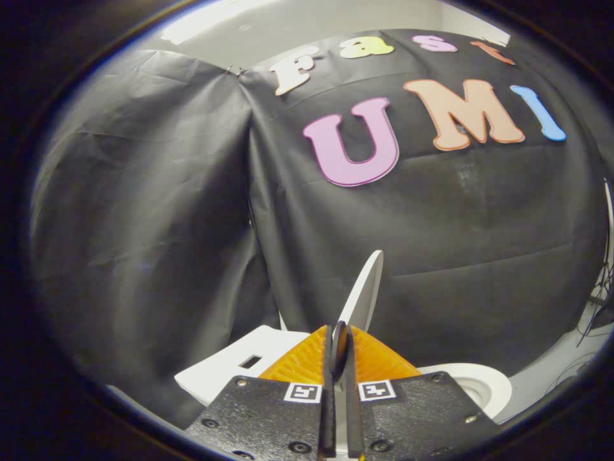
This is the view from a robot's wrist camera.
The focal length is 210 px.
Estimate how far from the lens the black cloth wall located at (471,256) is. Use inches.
The depth is 15.5in.
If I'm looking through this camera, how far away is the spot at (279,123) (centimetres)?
Approximately 72.3cm.
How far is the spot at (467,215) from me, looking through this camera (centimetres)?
Depth: 40.0cm.
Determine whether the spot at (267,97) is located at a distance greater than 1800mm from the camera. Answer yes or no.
no
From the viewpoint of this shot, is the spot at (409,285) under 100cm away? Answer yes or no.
yes
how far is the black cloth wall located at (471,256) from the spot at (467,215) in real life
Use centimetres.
Around 12.2cm, point to point.
